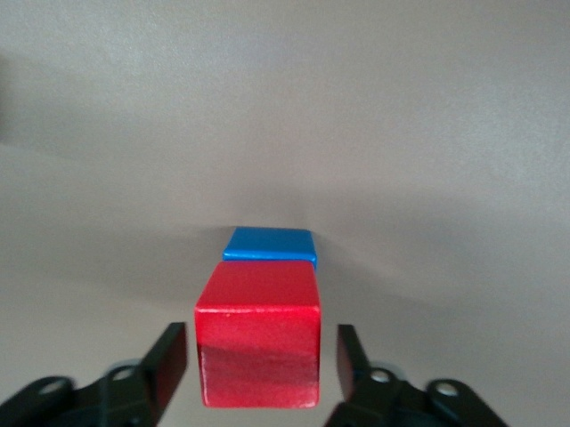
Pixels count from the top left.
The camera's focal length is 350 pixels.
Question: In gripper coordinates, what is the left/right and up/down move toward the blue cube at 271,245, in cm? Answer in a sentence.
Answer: To center the blue cube at 271,245 on the tool axis, the gripper moves 0.2cm right and 3.9cm up.

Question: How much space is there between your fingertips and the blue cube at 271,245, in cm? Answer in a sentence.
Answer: The distance from the fingertips to the blue cube at 271,245 is 5.4cm.

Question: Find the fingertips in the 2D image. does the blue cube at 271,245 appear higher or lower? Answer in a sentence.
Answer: The blue cube at 271,245 is higher in the 2D image.

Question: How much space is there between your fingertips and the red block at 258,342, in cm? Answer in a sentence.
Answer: The distance from the fingertips to the red block at 258,342 is 2.8cm.

